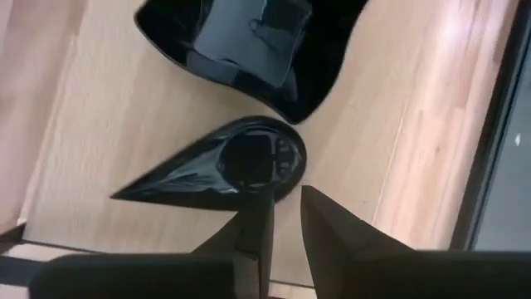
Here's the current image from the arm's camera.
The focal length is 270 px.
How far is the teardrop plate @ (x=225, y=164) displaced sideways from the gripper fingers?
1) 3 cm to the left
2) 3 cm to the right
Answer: 1)
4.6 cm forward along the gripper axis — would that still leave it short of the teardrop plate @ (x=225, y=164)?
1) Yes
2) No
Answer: 2)
